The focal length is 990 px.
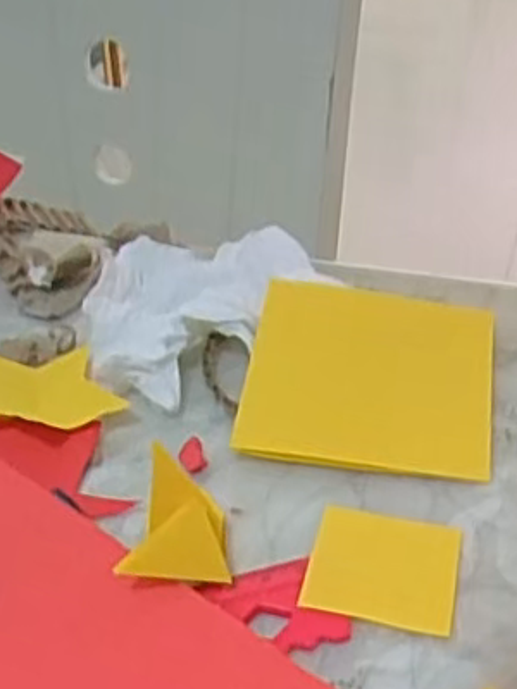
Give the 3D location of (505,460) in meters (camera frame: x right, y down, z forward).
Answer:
(0.081, 0.038, 0.324)

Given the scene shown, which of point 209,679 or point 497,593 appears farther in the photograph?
point 497,593

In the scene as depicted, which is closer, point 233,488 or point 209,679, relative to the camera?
point 209,679

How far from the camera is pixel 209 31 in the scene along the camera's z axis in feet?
2.71

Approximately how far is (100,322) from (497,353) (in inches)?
5.81

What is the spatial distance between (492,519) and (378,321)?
9.8cm

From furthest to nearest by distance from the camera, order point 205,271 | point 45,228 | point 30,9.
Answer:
point 30,9 → point 45,228 → point 205,271

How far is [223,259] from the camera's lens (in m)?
0.41

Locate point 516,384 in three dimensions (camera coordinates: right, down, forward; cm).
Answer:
(9.1, 1.5, 35.0)

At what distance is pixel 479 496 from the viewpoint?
12.14 inches

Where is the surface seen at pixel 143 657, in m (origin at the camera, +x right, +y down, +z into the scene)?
(-0.030, 0.081, 0.252)

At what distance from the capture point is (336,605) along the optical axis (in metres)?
0.27

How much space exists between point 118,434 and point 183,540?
0.261ft

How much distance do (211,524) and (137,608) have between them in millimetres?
32

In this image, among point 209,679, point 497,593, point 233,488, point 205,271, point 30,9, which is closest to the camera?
point 209,679

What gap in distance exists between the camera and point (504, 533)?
0.30 metres

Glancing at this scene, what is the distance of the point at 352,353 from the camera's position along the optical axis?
37.3cm

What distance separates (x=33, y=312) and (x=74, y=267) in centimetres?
2.7

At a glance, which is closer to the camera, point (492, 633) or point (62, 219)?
point (492, 633)

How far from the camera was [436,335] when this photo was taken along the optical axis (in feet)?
1.21

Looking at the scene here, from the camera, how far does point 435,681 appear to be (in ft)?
0.84

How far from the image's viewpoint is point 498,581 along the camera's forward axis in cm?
28.4

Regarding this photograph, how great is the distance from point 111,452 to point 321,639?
10.7 centimetres
